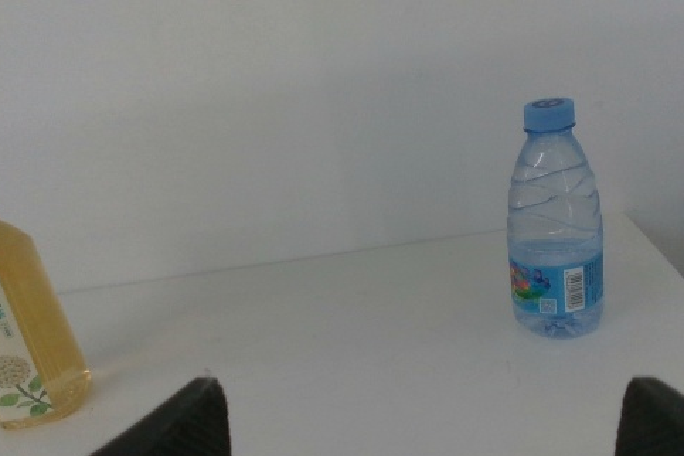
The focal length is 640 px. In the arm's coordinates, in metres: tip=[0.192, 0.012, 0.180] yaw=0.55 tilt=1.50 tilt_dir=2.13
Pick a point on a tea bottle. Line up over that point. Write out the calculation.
Tea bottle: pixel (0, 312)
Going straight down, the gripper lands: below the picture
Error right in the picture: about -0.277 m
Error up in the picture: about 0.273 m
Picture right, in the arm's axes = (cos(yaw), sin(yaw)) = (cos(0.55), sin(0.55)) = (0.853, 0.523)
Picture up, in the arm's axes = (-sin(yaw), cos(yaw)) = (-0.523, 0.853)
Move = error right * picture right + error up * picture up = -0.277 * (0.853, 0.523) + 0.273 * (-0.523, 0.853) = (-0.379, 0.088) m
Target = tip + move = (0.192, 0.012) + (-0.379, 0.088) = (-0.187, 0.100) m
Distance to move = sqrt((-0.379)^2 + 0.088^2) = 0.389 m
Lined up before the move (within 0.02 m)? 0.389 >= 0.02, so no
